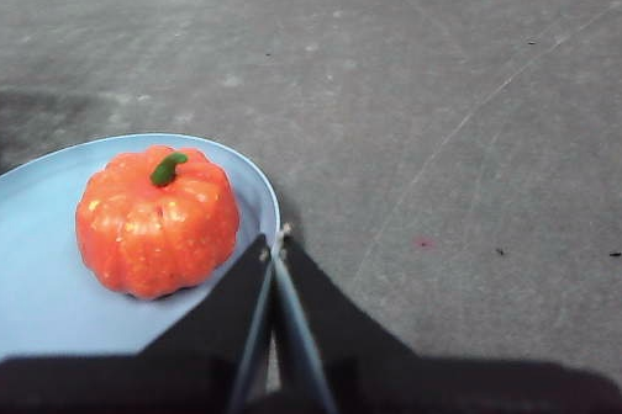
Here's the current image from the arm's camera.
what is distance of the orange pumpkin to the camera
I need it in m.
The picture puts the orange pumpkin at a depth of 0.257 metres.
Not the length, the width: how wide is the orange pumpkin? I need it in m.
The width of the orange pumpkin is 0.078 metres.
